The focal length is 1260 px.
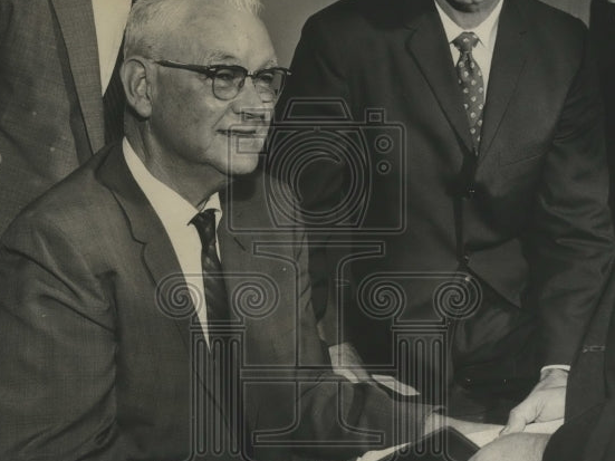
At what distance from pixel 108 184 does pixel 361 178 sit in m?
0.69

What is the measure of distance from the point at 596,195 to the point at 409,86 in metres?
0.60

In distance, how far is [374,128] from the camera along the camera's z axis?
11.4 ft

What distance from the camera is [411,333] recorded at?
138 inches

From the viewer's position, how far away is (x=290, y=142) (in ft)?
11.4

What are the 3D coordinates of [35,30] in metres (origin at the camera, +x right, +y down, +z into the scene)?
(-0.75, -0.55, 3.45)

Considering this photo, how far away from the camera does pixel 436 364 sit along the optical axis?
11.5ft

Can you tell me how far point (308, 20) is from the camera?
3.49m

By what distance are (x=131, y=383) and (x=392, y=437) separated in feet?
2.39

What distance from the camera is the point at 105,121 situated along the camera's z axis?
11.3 feet

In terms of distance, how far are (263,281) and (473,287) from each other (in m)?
0.58

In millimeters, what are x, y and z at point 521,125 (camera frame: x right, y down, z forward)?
(593, -290, 3481)

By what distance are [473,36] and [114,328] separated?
1.26 metres

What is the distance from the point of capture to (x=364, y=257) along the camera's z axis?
352cm

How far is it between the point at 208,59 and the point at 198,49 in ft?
0.14

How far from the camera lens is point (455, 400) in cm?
350

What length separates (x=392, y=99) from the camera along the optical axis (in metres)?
3.48

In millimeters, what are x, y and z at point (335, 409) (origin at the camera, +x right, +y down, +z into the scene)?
(76, 487, 3484)
